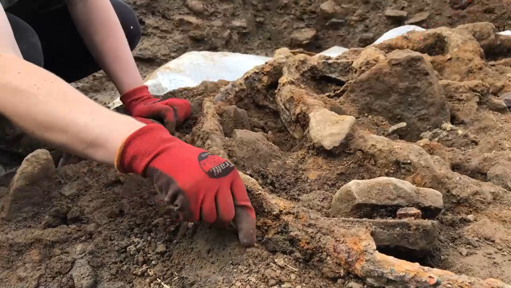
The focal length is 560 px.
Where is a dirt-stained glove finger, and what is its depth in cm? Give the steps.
Pixel: (243, 213)
Endpoints: (234, 170), (250, 246)
Size in the image = √((250 − 234)² + (246 − 170)²) = 78 px
Physical size ≈ 9.1 cm
Depth = focal length × physical size / size in the image = 560 × 9.1 / 78 = 65.3 cm
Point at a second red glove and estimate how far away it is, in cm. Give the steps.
Pixel: (190, 179)
Endpoints: (127, 137), (254, 222)
Size in the image = √((254 − 127)² + (222 − 137)²) = 153 px
Physical size ≈ 17.5 cm
Depth = focal length × physical size / size in the image = 560 × 17.5 / 153 = 64.1 cm
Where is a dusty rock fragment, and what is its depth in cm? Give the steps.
Pixel: (383, 197)
Endpoints: (332, 199), (441, 197)
Size in the image = √((441 − 332)² + (199 − 197)²) = 109 px
Physical size ≈ 13.2 cm
Depth = focal length × physical size / size in the image = 560 × 13.2 / 109 = 67.8 cm
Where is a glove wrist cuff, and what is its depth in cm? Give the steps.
Pixel: (141, 148)
Endpoints: (117, 170), (165, 128)
Size in the image = √((165 − 117)² + (170 − 128)²) = 64 px
Physical size ≈ 7.3 cm
Depth = focal length × physical size / size in the image = 560 × 7.3 / 64 = 63.9 cm
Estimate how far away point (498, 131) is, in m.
0.92
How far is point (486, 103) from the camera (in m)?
1.00
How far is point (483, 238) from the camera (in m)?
0.68
